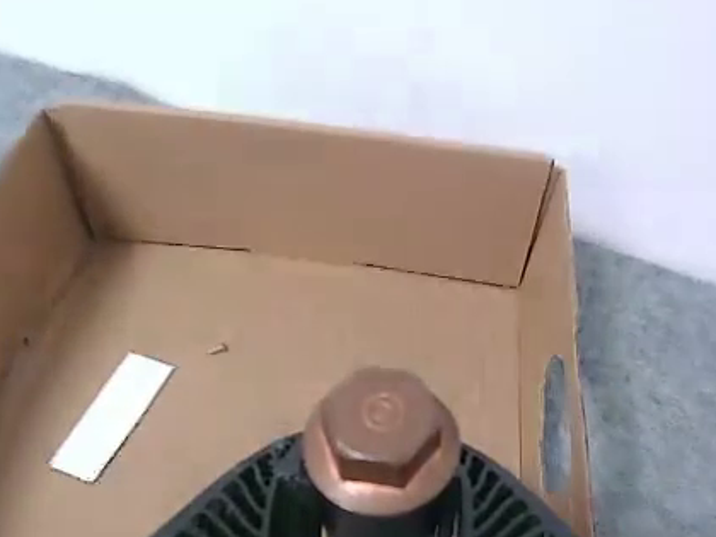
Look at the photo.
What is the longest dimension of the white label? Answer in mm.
51 mm
